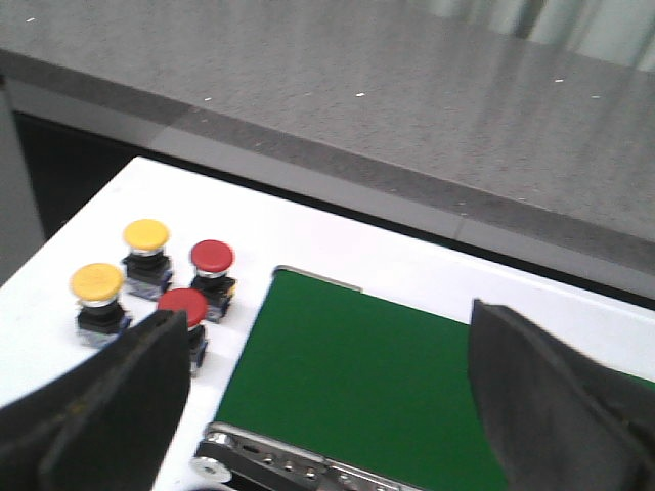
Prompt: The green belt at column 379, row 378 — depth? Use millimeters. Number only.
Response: 379

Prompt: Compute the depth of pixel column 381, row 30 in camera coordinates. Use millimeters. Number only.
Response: 866

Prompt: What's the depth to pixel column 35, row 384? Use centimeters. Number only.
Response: 39.8

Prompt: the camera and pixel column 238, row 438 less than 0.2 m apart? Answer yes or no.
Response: No

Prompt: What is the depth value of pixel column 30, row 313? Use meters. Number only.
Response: 0.443

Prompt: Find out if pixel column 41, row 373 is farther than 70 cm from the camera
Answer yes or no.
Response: No

